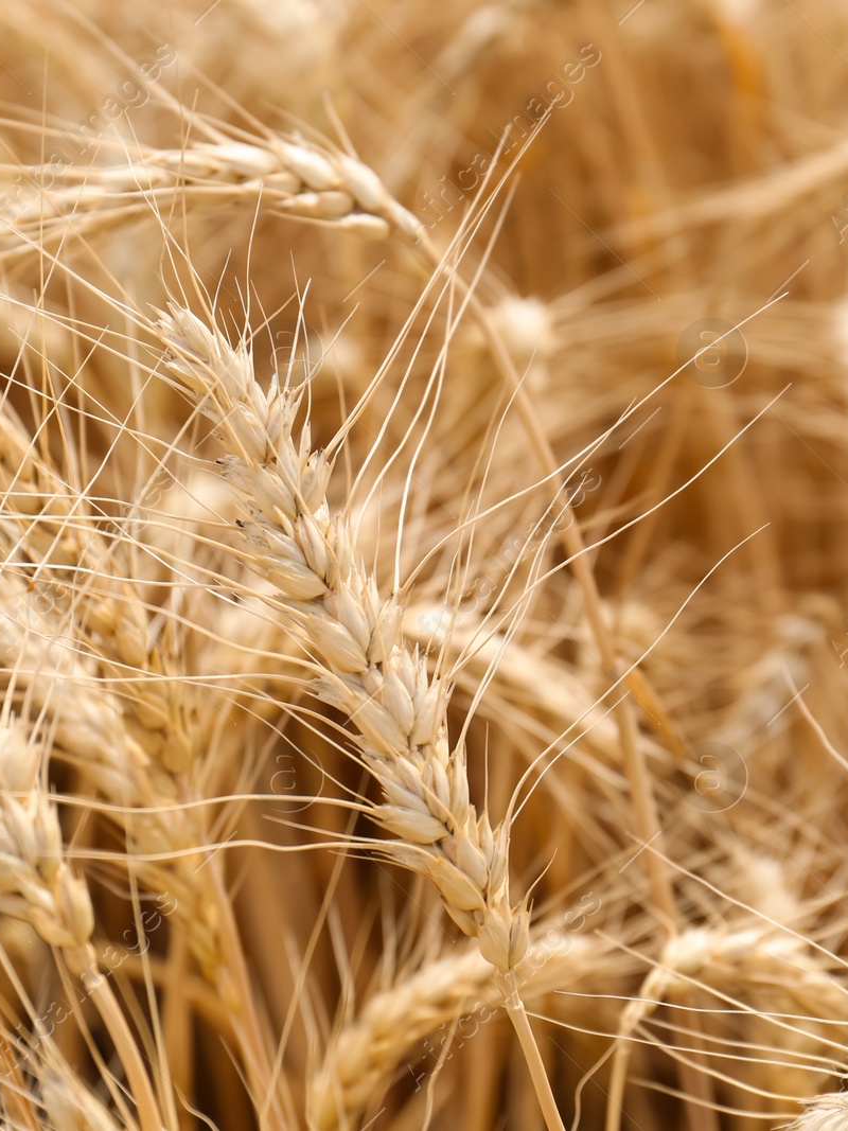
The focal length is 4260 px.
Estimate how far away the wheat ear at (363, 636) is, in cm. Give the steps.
Endpoints: (188, 310), (510, 970)
True size ≈ 9.4 cm
Size in the image = √((510 - 188)² + (970 - 310)²) = 734 px
Depth = focal length × true size / size in the image = 4260 × 9.4 / 734 = 54.6 cm
